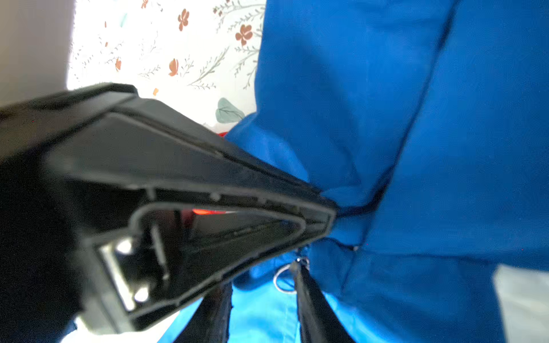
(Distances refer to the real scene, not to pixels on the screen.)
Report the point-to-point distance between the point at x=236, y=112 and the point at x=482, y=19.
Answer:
12.6 cm
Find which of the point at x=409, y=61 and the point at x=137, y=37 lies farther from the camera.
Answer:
the point at x=137, y=37
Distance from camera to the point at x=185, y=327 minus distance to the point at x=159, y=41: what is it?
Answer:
-12.6 cm
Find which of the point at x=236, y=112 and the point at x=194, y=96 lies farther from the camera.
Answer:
the point at x=194, y=96
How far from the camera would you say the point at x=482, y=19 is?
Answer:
6.7 cm
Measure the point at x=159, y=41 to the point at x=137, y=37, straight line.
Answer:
4.3 cm
